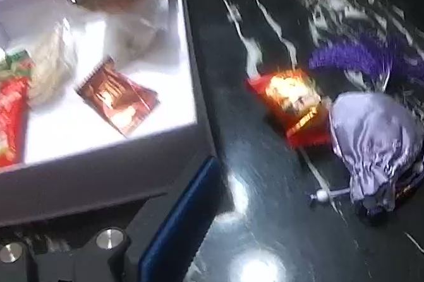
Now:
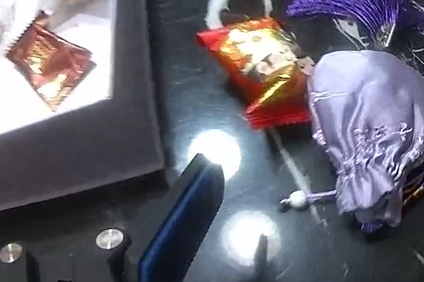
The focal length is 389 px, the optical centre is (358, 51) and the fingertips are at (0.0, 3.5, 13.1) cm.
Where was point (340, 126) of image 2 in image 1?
[352, 142]
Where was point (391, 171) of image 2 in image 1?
[387, 171]
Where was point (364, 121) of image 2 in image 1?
[368, 139]
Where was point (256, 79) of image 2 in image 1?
[292, 113]
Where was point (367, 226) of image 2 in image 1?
[371, 210]
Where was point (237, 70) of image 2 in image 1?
[278, 107]
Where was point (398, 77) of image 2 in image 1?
[391, 110]
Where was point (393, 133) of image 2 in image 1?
[388, 146]
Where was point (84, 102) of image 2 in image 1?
[154, 130]
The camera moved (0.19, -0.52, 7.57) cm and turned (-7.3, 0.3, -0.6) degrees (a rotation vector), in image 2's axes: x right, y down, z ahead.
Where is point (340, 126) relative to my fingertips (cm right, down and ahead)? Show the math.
In image 1: (352, 142)
Lens distortion: small
Without the rotation = (352, 142) rotated by (7.3, -0.3, 0.6) degrees = (349, 91)
Parallax in y = 91 - 126 = -35 px
Pixels from centre = 91 - 51 = 40 px
Depth = (focal length * move down - pixels from centre * move ahead) / parallax = (389 * (-0.52) - 40 * 7.57) / (-35) = (-202.28 - 302.8) / (-35) = -505.08 / (-35) = 14.4 cm
Right of the camera = (x - centre x) * depth / focal length = (340 - 358) * 14.4 / 389 = -0.7 cm
Down from the camera = (y - centre y) * depth / focal length = (126 - 51) * 14.4 / 389 = 2.8 cm
From the fingertips = (right, down, depth) - fingertips = (-0.7, 2.8, 14.4) - (0.0, 3.5, 13.1) = (-0.7, -0.7, 1.3) cm
Between the fingers? maybe
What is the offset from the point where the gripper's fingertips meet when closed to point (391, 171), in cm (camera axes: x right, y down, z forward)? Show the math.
In image 1: (387, 171)
Lens distortion: small
Without the rotation = (387, 171) rotated by (7.3, -0.3, 0.6) degrees = (383, 119)
Parallax in y = 119 - 171 = -52 px
Pixels from centre = 119 - 51 = 68 px
Depth = (focal length * move down - pixels from centre * move ahead) / parallax = (389 * (-0.52) - 68 * 7.57) / (-52) = (-202.28 - 514.76) / (-52) = -717.04 / (-52) = 13.8 cm
Right of the camera = (x - centre x) * depth / focal length = (391 - 358) * 13.8 / 389 = 1.2 cm
Down from the camera = (y - centre y) * depth / focal length = (171 - 51) * 13.8 / 389 = 4.3 cm
From the fingertips = (right, down, depth) - fingertips = (1.2, 4.3, 13.8) - (0.0, 3.5, 13.1) = (1.2, 0.8, 0.7) cm
Between the fingers? maybe
